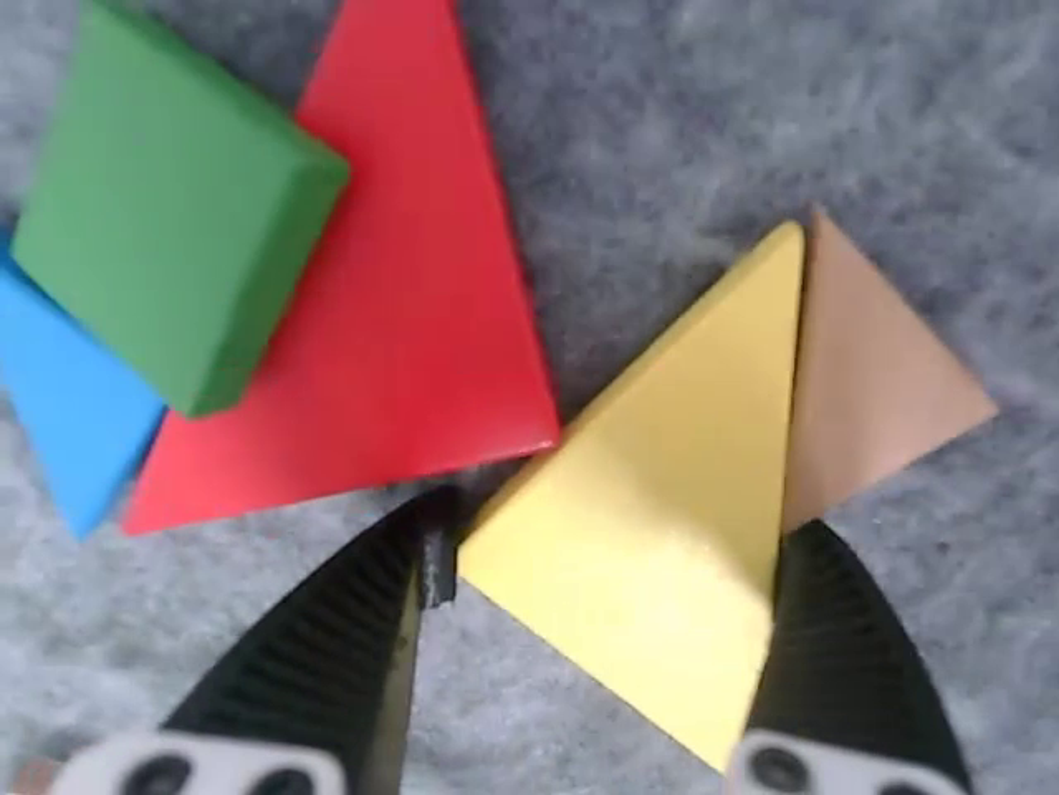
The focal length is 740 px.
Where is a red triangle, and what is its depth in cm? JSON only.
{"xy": [402, 371], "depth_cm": 9.7}
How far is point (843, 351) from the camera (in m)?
0.093
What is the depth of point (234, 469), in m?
0.105
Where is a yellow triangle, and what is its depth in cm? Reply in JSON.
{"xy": [631, 545], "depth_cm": 10.4}
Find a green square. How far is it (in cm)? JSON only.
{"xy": [182, 199], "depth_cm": 8.1}
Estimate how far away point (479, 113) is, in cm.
8.6
